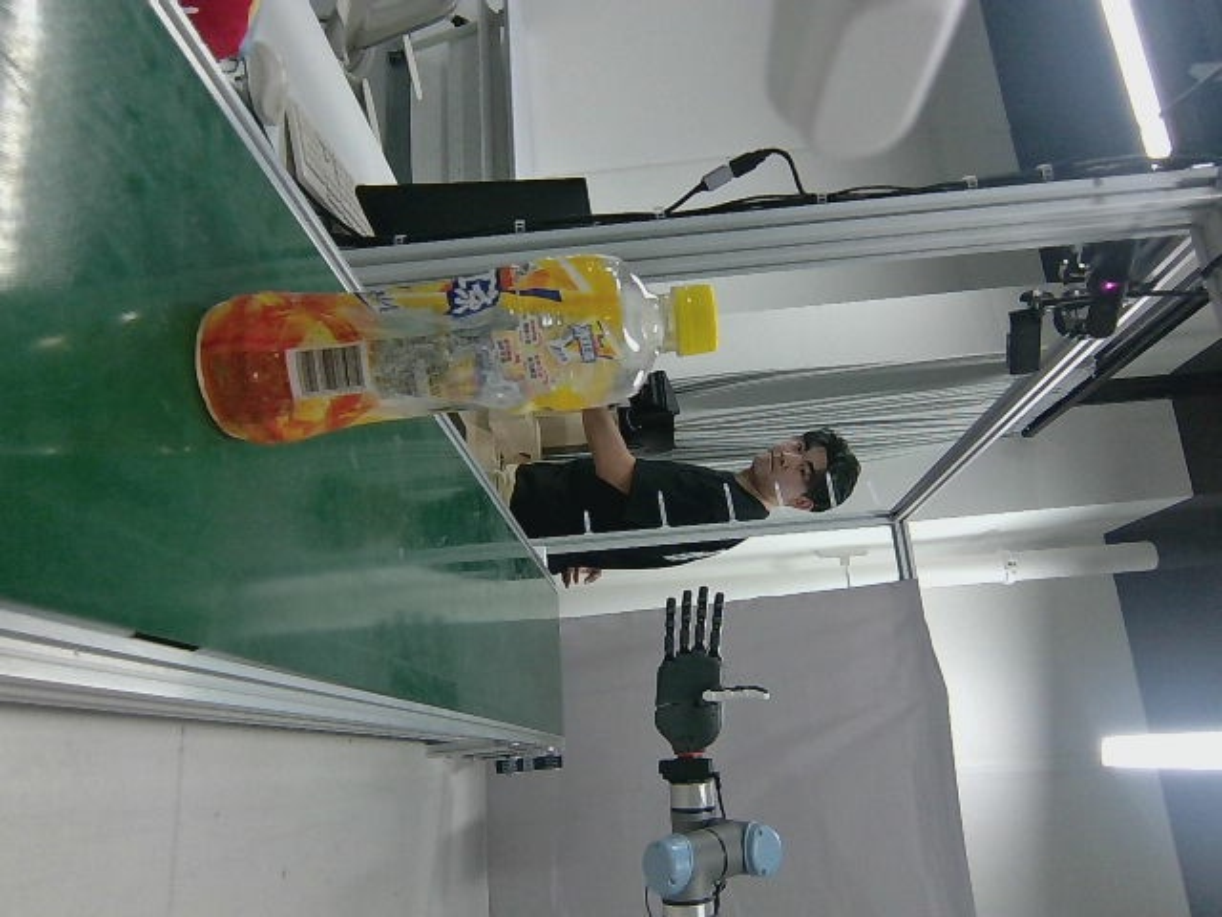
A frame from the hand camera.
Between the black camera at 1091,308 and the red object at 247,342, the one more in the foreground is the red object.
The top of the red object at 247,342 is 64 millimeters above the table.
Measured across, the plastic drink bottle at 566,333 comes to 55 millimeters.
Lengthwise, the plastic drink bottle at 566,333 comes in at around 220 millimeters.
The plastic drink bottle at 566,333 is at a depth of 363 millimeters.
